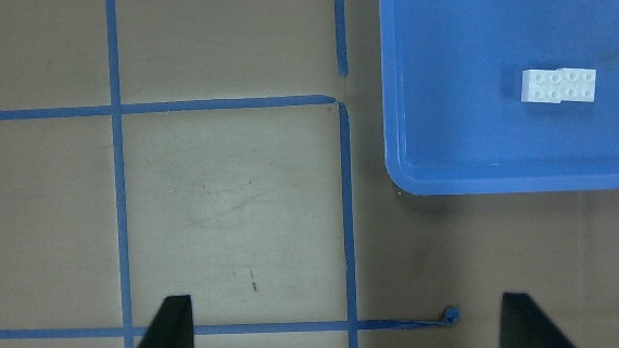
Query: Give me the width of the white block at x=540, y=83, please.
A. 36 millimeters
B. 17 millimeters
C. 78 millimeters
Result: A
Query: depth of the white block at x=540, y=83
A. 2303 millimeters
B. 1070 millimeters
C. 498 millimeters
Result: C
